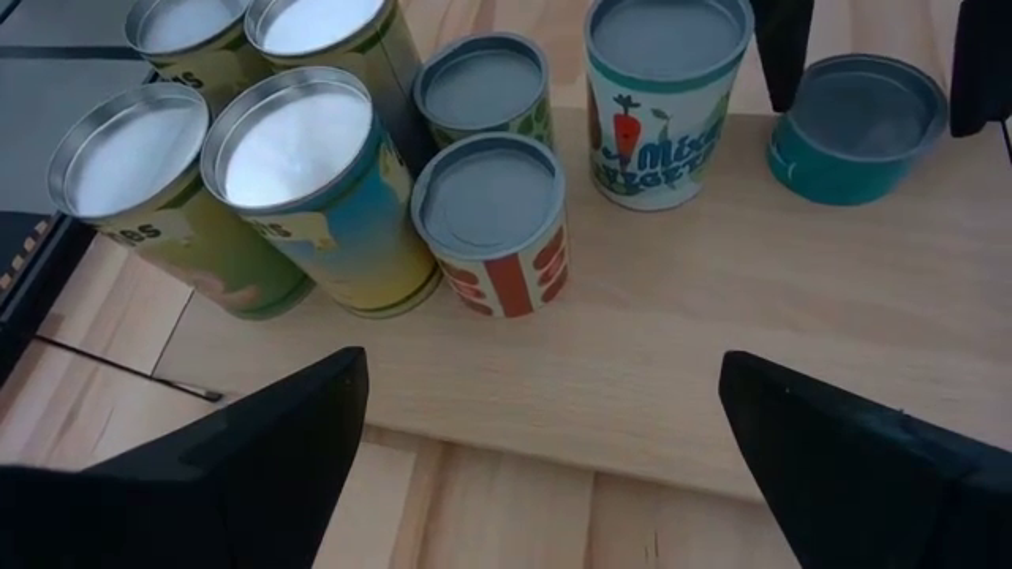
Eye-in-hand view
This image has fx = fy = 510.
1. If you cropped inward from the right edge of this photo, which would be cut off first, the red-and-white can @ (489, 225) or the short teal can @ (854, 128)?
the short teal can
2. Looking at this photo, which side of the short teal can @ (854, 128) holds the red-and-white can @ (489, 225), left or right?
left
